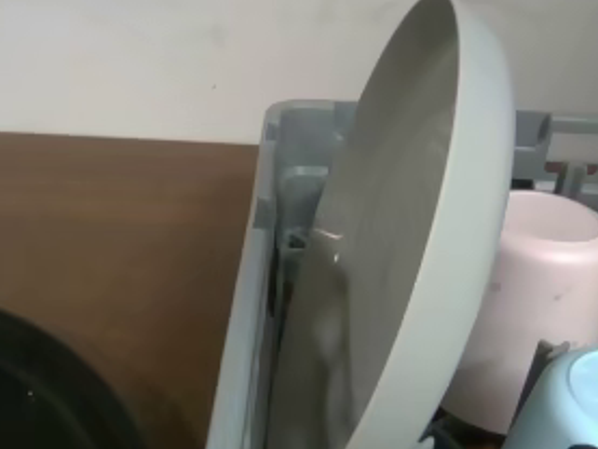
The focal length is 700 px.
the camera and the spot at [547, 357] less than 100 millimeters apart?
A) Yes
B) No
B)
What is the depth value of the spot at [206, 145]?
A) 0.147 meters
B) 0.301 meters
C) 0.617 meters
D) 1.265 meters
C)
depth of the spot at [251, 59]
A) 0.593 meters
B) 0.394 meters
A)
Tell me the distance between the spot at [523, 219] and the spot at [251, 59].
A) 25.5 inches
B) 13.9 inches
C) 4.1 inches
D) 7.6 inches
B)
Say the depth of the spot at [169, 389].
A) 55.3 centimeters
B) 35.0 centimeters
B)
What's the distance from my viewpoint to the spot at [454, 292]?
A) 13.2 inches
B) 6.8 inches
B)
